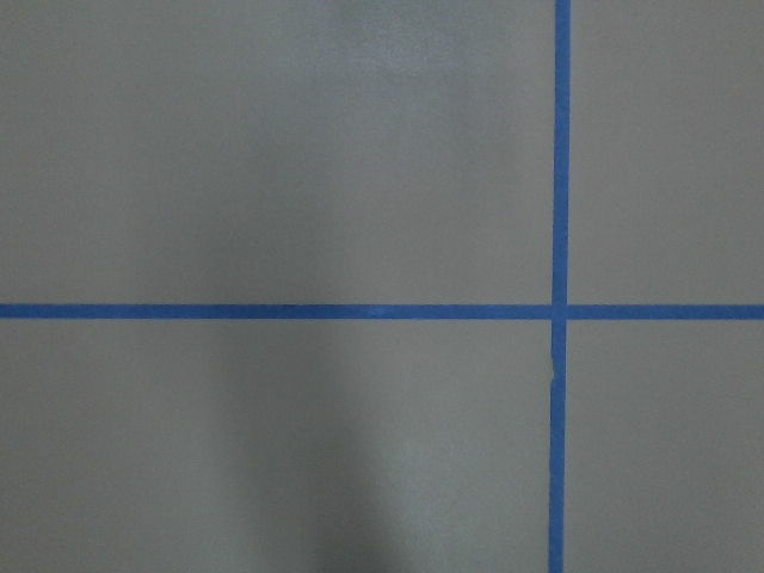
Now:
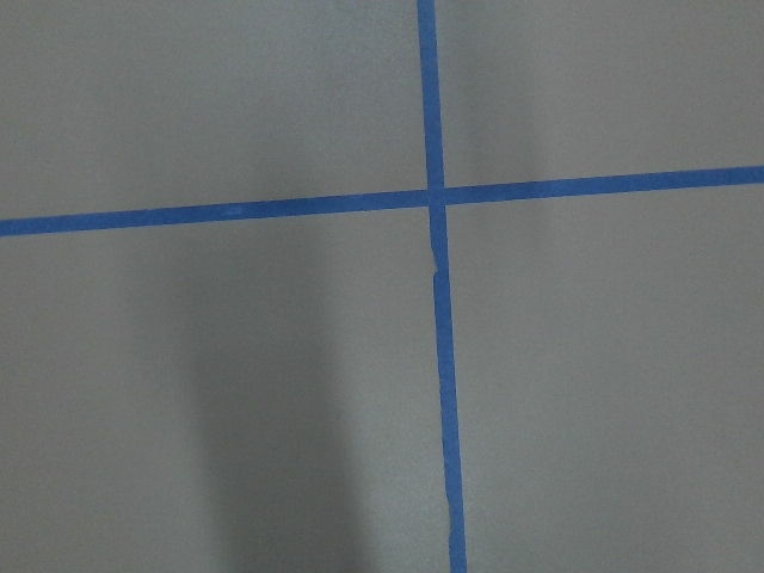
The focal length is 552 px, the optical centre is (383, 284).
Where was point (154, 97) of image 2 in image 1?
[314, 204]
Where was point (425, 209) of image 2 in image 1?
[548, 322]
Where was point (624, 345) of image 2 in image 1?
[716, 454]
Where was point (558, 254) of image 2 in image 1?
[662, 370]
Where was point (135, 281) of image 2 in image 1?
[282, 366]
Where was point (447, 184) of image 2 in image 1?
[569, 301]
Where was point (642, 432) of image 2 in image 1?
[727, 532]
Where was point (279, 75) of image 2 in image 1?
[427, 194]
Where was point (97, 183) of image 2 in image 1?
[255, 276]
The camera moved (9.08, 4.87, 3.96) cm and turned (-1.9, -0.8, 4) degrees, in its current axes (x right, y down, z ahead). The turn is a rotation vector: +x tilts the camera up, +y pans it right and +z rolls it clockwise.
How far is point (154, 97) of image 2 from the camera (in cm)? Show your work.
Match in image 1: (314, 204)
Lens distortion: small
Without the rotation = (314, 204) rotated by (1.9, 0.8, -4) degrees = (315, 190)
Shift in x = 315 - 154 = 161 px
Pixels from centre = 315 - 383 = -68 px
Depth = (focal length * move right - pixels from centre * move ahead) / shift = (552 * 9.08 - (-68) * 3.96) / 161 = (5012.16 - (-269.28)) / 161 = 5281.44 / 161 = 32.8 cm
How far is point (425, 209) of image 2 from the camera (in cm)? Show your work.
Match in image 1: (548, 322)
Lens distortion: small
Without the rotation = (548, 322) rotated by (1.9, 0.8, -4) degrees = (558, 292)
Shift in x = 558 - 425 = 133 px
Pixels from centre = 558 - 383 = 175 px
Depth = (focal length * move right - pixels from centre * move ahead) / shift = (552 * 9.08 - 175 * 3.96) / 133 = (5012.16 - 693) / 133 = 4319.16 / 133 = 32.5 cm
